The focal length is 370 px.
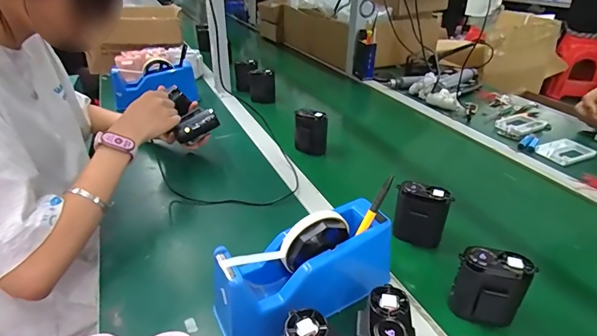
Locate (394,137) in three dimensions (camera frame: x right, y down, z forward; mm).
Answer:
(296, -93, 1130)

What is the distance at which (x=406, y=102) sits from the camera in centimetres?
103.9

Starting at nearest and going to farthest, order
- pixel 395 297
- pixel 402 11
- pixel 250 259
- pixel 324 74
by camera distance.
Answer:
pixel 395 297, pixel 250 259, pixel 402 11, pixel 324 74

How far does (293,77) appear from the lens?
1.772 metres

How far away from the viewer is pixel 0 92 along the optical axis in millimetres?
492

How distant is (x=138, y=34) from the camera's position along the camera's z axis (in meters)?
1.256

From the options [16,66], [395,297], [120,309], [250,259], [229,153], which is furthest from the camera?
[229,153]

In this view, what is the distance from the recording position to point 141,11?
1.281 metres

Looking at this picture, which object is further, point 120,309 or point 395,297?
point 120,309

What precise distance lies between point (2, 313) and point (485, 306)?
642 mm

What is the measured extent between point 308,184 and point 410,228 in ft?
0.625

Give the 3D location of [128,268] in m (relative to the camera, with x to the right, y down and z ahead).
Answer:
(-0.224, 0.133, 0.485)

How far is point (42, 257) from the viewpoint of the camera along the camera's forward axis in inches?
16.24

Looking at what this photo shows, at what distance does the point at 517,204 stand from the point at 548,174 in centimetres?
7.7

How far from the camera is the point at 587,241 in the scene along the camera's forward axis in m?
0.637

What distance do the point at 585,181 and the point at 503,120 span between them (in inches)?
10.52

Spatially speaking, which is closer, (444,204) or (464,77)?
(444,204)

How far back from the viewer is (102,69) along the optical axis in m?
1.333

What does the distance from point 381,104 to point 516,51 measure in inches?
25.54

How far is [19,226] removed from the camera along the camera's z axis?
1.279 feet

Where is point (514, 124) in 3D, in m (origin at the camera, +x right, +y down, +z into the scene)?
(0.516, -0.104, 0.877)

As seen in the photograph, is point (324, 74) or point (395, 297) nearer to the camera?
point (395, 297)

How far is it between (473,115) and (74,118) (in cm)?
90.5
